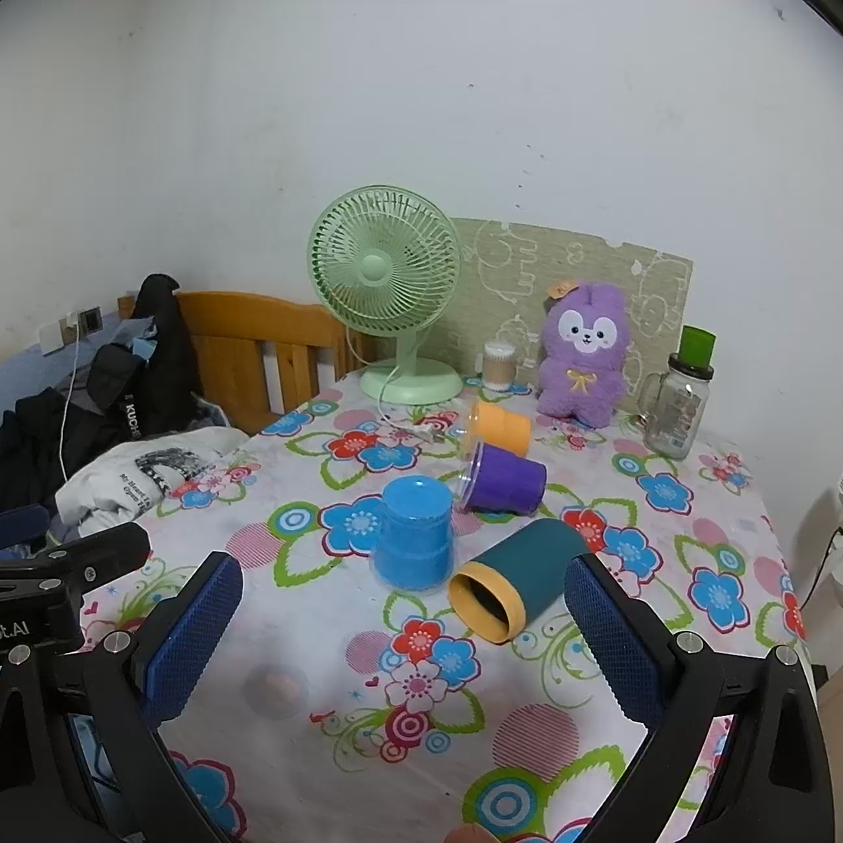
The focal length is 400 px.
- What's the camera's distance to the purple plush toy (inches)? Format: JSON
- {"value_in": 20.7}
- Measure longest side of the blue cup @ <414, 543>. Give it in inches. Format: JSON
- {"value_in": 3.6}
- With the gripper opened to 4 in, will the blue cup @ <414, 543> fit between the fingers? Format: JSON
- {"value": true}
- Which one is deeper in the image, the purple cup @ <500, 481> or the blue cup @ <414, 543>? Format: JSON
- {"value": "purple cup"}
